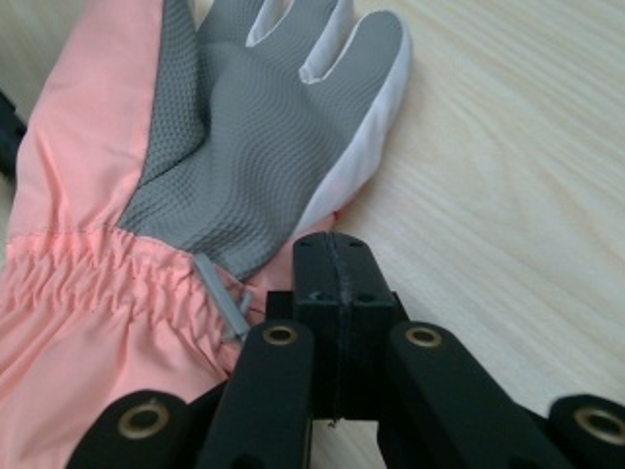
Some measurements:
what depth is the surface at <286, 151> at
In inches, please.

4.8

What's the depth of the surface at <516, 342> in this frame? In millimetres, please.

131

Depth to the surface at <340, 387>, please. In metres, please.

0.078

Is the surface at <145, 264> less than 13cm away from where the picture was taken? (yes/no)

Yes.

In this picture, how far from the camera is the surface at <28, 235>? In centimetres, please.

10.3

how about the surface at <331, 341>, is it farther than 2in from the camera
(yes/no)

Yes.

